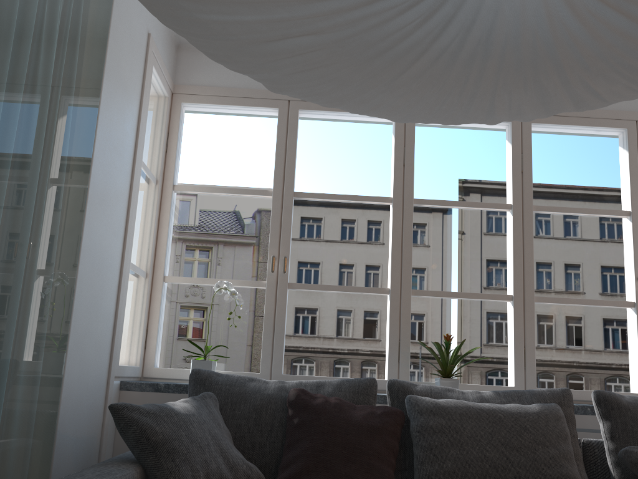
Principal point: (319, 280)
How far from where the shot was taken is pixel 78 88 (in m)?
2.01

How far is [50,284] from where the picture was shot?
1881 mm

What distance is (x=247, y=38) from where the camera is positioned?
39.5 inches

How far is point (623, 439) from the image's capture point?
7.54 feet

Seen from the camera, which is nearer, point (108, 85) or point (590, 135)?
point (108, 85)

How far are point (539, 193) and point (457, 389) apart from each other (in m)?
53.1

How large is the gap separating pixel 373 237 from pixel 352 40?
58.4m

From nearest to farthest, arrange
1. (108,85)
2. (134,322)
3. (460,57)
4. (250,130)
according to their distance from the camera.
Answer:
(460,57) < (108,85) < (134,322) < (250,130)

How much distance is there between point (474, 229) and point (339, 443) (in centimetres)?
5357

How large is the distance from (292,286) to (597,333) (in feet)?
165

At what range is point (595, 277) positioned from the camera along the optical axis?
48018 mm

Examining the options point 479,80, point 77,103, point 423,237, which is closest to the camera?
point 479,80

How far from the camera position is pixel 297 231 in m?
61.0

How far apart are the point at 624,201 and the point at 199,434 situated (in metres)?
33.3

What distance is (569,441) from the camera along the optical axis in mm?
2175

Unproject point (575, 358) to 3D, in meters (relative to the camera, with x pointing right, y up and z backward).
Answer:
(22.18, -6.74, -47.66)

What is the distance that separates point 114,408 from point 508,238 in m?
34.4

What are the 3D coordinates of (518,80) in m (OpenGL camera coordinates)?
(0.38, 0.39, -1.06)

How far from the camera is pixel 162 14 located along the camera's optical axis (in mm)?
1041

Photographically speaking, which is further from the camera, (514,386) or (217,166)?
(217,166)

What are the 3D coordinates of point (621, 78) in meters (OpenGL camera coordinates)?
(0.57, 0.38, -1.05)

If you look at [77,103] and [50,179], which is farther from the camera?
[77,103]

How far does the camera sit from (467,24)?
93 cm
